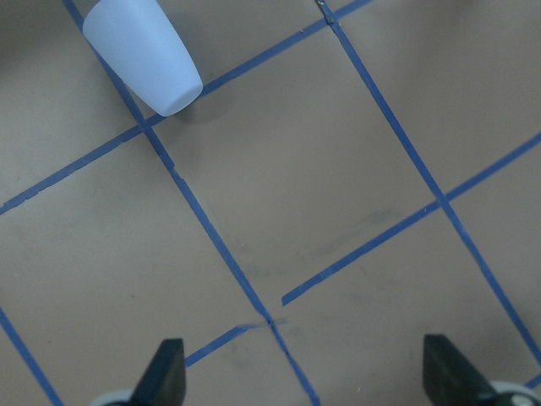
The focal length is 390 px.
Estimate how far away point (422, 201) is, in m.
0.444
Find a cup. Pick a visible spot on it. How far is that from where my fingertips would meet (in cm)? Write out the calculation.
Where the fingertips would meet: pixel (301, 345), depth ≈ 16.0 cm
Cup: pixel (132, 33), depth ≈ 35.7 cm
Forward = object depth − fingertip depth = 35.7 − 16.0 = 19.7 cm
Right of the fingertips ≈ -13.9 cm
Down from the fingertips ≈ -21.4 cm
Total distance = √(forward² + right² + down²) = √(19.7² + (-13.9)² + (-21.4)²) = 32.2 cm
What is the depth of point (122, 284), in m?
0.424
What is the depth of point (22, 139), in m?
0.420
